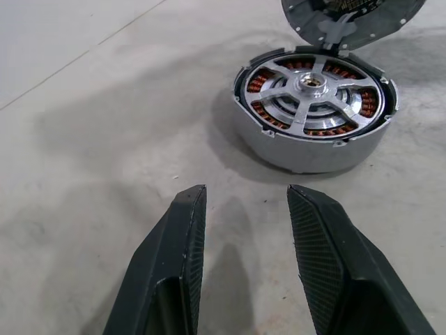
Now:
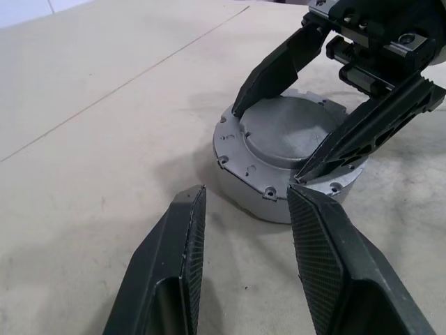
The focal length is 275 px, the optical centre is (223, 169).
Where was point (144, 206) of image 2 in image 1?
[161, 141]
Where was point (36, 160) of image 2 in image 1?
[46, 101]
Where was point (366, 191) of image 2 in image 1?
hidden
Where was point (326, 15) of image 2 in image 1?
out of view
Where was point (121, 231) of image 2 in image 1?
[140, 165]
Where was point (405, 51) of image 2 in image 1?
out of view
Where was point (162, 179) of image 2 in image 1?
[177, 115]
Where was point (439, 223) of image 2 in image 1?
out of view
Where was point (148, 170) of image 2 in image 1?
[162, 107]
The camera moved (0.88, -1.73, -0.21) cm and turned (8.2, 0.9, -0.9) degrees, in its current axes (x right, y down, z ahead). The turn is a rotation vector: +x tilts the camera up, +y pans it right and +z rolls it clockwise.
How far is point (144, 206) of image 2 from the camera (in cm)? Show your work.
Same point in image 1: (161, 141)
Lens distortion: small
With the camera's turn undone = (161, 141) rotated by (-8.2, -0.9, 0.9) degrees = (157, 179)
Shift in y = 179 - 206 = -27 px
Pixels from centre = 179 - 169 = 10 px
Depth = (focal length * move down - pixels from centre * move ahead) / shift = (275 * (-1.73) - 10 * (-0.21)) / (-27) = (-475.75 - (-2.1)) / (-27) = -473.65 / (-27) = 17.5 cm
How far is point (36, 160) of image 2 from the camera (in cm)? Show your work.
Same point in image 1: (46, 101)
Lens distortion: small
With the camera's turn undone = (46, 101) rotated by (-8.2, -0.9, 0.9) degrees = (45, 138)
Shift in y = 138 - 160 = -22 px
Pixels from centre = 138 - 169 = -31 px
Depth = (focal length * move down - pixels from centre * move ahead) / shift = (275 * (-1.73) - (-31) * (-0.21)) / (-22) = (-475.75 - 6.51) / (-22) = -482.26 / (-22) = 21.9 cm
